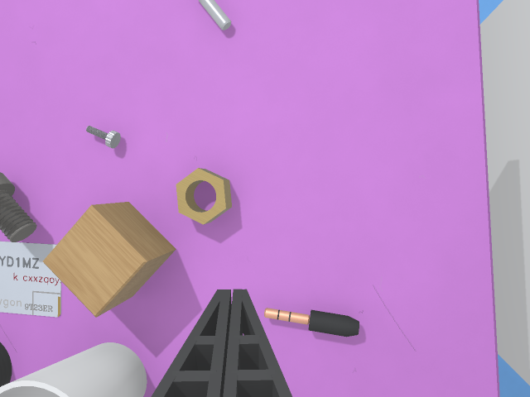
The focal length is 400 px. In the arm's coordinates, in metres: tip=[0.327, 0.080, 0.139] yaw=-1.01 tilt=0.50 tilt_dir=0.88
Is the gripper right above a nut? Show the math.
Nut: pixel (189, 199)
Where the gripper would land: (276, 249)
Offset right in the picture ≈ -0.057 m
Offset up in the picture ≈ 0.033 m
Picture right, in the arm's axes = (cos(yaw), sin(yaw)) = (cos(-1.01), sin(-1.01)) = (0.532, -0.847)
Picture up, in the arm's axes = (-sin(yaw), cos(yaw)) = (0.847, 0.532)
Move = offset right × picture right + offset up × picture up = -0.057 × (0.532, -0.847) + 0.033 × (0.847, 0.532) = (-0.002, 0.066) m
Target = tip + move = (0.327, 0.080) + (-0.002, 0.066) = (0.325, 0.146) m
Distance to move = √((-0.002)² + 0.066²) = 0.066 m
Lined up (within 0.02 m)? 0.066 ≥ 0.02, so no
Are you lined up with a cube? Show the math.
Cube: pixel (108, 255)
Where the gripper would land: (276, 249)
Offset right in the picture ≈ -0.093 m
Offset up in the picture ≈ 0.002 m
Picture right, in the arm's axes = (cos(yaw), sin(yaw)) = (cos(-1.01), sin(-1.01)) = (0.532, -0.847)
Picture up, in the arm's axes = (-sin(yaw), cos(yaw)) = (0.847, 0.532)
Move = offset right × picture right + offset up × picture up = -0.093 × (0.532, -0.847) + 0.002 × (0.847, 0.532) = (-0.048, 0.080) m
Target = tip + move = (0.327, 0.080) + (-0.048, 0.080) = (0.279, 0.160) m
Distance to move = √((-0.048)² + 0.080²) = 0.093 m
Lined up (within 0.02 m)? 0.093 ≥ 0.02, so no
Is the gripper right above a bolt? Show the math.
Bolt: pixel (108, 137)
Where the gripper would land: (276, 249)
Offset right in the picture ≈ -0.113 m
Offset up in the picture ≈ 0.076 m
Picture right, in the arm's axes = (cos(yaw), sin(yaw)) = (cos(-1.01), sin(-1.01)) = (0.532, -0.847)
Picture up, in the arm's axes = (-sin(yaw), cos(yaw)) = (0.847, 0.532)
Move = offset right × picture right + offset up × picture up = -0.113 × (0.532, -0.847) + 0.076 × (0.847, 0.532) = (0.004, 0.136) m
Target = tip + move = (0.327, 0.080) + (0.004, 0.136) = (0.331, 0.216) m
Distance to move = √(0.004² + 0.136²) = 0.136 m
Lined up (within 0.02 m)? 0.136 ≥ 0.02, so no
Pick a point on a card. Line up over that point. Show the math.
Card: pixel (28, 280)
Where the gripper would land: (276, 249)
Offset right in the picture ≈ -0.187 m
Offset up in the picture ≈ -0.027 m
Picture right, in the arm's axes = (cos(yaw), sin(yaw)) = (cos(-1.01), sin(-1.01)) = (0.532, -0.847)
Picture up, in the arm's axes = (-sin(yaw), cos(yaw)) = (0.847, 0.532)
Move = offset right × picture right + offset up × picture up = -0.187 × (0.532, -0.847) + (-0.027) × (0.847, 0.532) = (-0.122, 0.144) m
Target = tip + move = (0.327, 0.080) + (-0.122, 0.144) = (0.205, 0.224) m
Distance to move = √((-0.122)² + 0.144²) = 0.189 m
Lined up before moving (within 0.02 m)? 0.189 ≥ 0.02, so no
